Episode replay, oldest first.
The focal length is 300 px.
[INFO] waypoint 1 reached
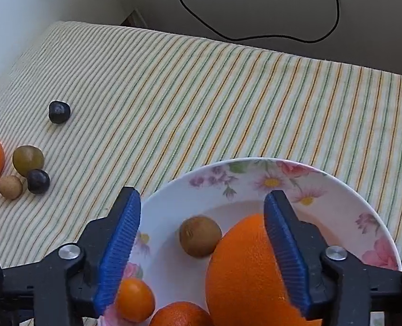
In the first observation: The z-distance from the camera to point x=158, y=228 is 18.6 cm.
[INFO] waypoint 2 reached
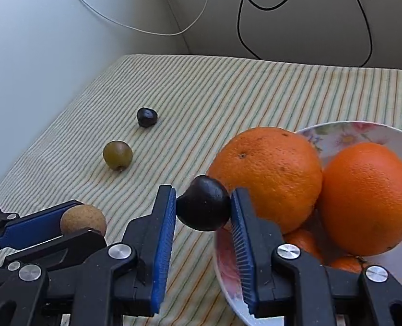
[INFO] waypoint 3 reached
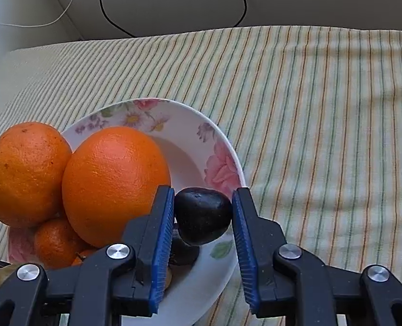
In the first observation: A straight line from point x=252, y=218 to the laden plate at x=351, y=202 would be 6.0 cm long.
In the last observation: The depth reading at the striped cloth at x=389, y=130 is 16.9 cm.
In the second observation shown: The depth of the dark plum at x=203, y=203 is 11.3 cm.
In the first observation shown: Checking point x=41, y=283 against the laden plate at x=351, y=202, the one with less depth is point x=41, y=283.
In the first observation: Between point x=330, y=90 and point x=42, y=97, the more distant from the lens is point x=42, y=97.
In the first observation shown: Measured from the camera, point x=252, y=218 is 14.8 cm away.
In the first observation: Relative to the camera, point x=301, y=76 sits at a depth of 23.6 cm.
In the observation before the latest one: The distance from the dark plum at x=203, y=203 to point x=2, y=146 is 42.3 cm.
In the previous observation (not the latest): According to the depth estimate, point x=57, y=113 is 46.0 cm from the camera.
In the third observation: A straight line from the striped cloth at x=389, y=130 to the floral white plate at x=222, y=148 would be 11.5 cm long.
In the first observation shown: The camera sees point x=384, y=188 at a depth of 17.8 cm.
